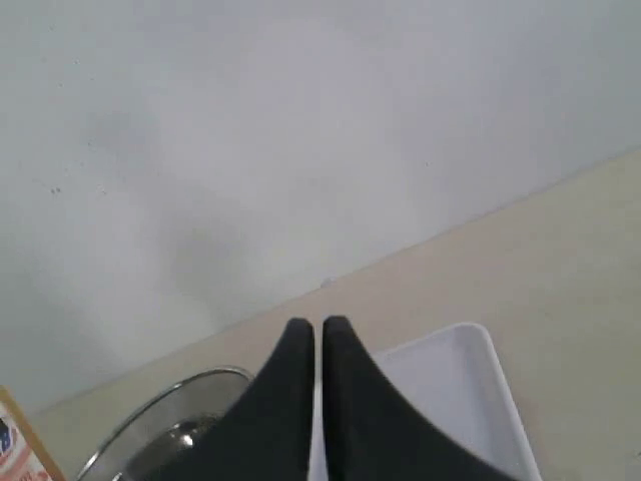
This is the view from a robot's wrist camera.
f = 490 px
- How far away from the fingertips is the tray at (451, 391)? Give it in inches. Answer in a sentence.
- I estimate 14.2 inches.
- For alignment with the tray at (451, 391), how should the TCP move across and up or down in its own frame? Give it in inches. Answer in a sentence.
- The gripper should go 4.8 inches to the right and 8.8 inches down.
